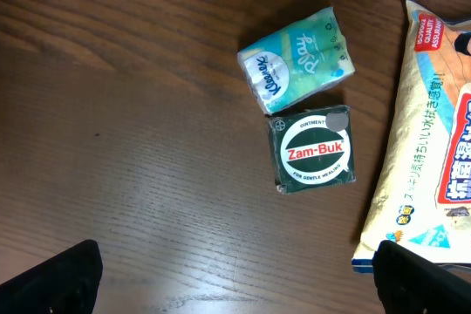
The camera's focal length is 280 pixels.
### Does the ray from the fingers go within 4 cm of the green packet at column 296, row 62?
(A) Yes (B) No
(B)

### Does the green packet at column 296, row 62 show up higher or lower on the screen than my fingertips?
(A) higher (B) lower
(A)

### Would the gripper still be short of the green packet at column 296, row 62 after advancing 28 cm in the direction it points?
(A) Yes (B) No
(B)

